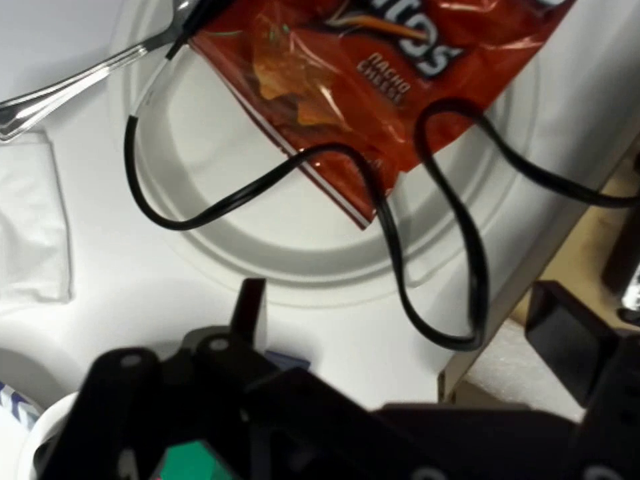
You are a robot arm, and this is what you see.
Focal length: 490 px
<question>Depth-wise, the spot at x=444, y=216 or the spot at x=55, y=191: which comes first?</question>
<answer>spot at x=444, y=216</answer>
<question>Need depth of the spot at x=9, y=46 from the camera. Give it in cm. Round it. Just the number.</question>
<answer>29</answer>
<question>Who is nearer to the camera, the spot at x=20, y=189 or the spot at x=287, y=41?</question>
<answer>spot at x=287, y=41</answer>
<question>The spot at x=210, y=257 and the spot at x=55, y=191: distance in cm? Round it. Just the number.</question>
<answer>12</answer>
<question>Tell me the distance from the viewpoint to the spot at x=210, y=257. Give it in cm. Round it. Just the number.</question>
<answer>27</answer>
